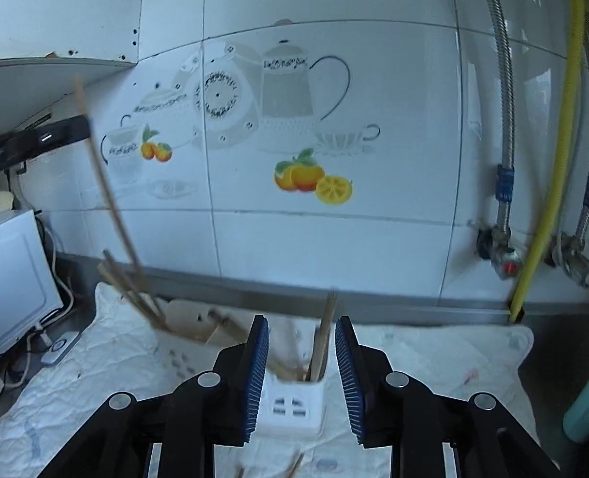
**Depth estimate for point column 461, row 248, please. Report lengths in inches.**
13.5 in

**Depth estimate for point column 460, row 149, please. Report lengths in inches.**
11.9 in

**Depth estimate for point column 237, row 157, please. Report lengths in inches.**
15.0 in

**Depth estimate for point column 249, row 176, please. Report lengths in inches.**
15.2 in

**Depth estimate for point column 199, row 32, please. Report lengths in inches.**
12.8 in

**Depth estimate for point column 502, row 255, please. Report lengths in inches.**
10.5 in

